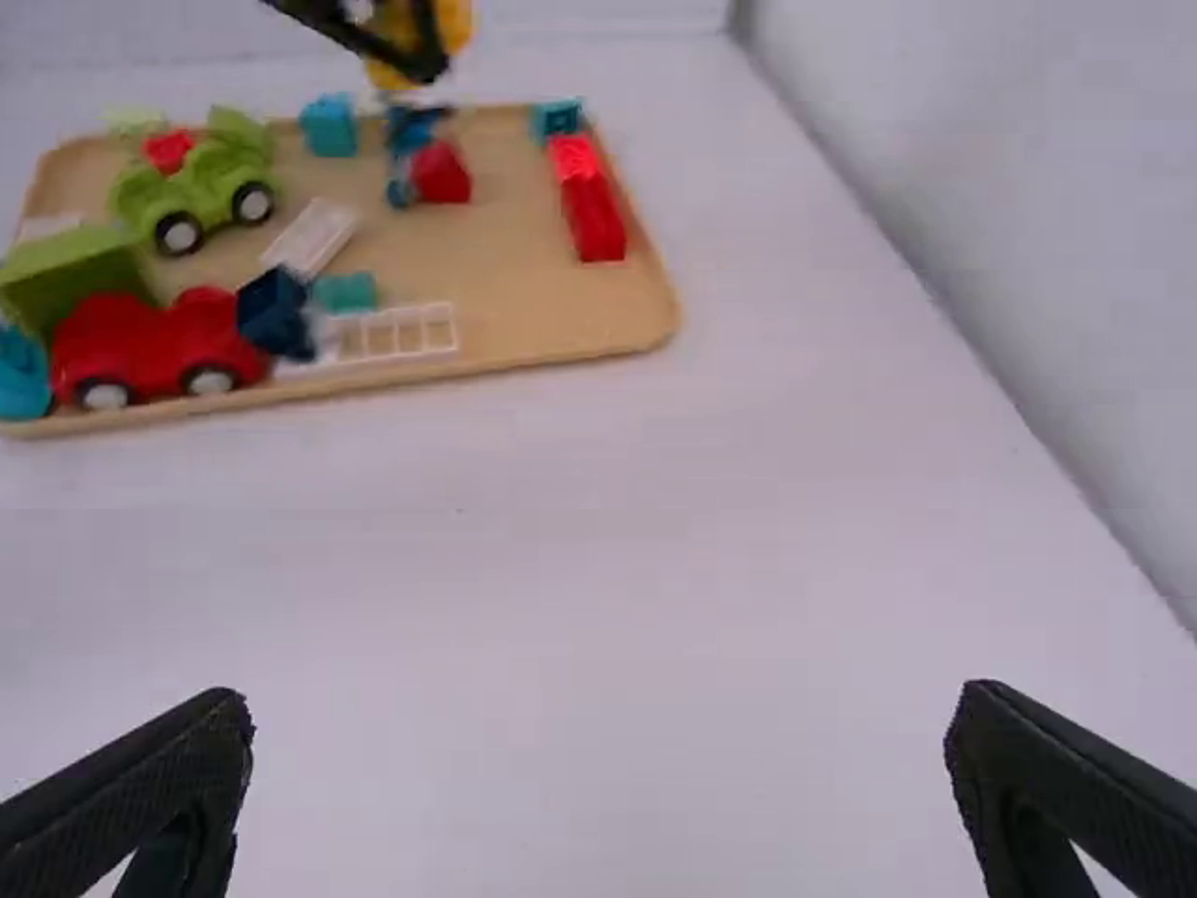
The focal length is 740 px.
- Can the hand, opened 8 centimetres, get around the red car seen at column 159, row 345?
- yes
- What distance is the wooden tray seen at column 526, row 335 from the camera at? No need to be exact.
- Approximately 43 centimetres.
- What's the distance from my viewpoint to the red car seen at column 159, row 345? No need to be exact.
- Close to 36 centimetres.
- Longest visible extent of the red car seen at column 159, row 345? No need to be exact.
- I'd guess 10 centimetres.
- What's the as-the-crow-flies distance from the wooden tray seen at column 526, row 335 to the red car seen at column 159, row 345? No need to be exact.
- It's about 19 centimetres.
